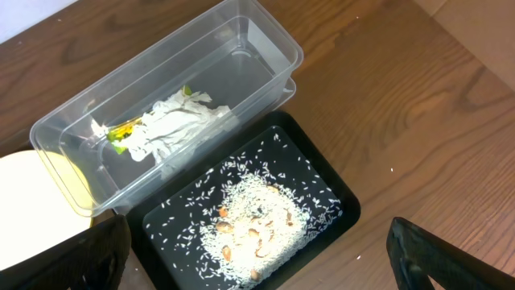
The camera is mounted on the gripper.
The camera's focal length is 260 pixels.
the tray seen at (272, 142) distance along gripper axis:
291 mm
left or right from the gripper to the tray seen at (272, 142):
right
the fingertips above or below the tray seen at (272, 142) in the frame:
below
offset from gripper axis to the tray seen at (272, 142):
24 mm to the right / 92 mm down
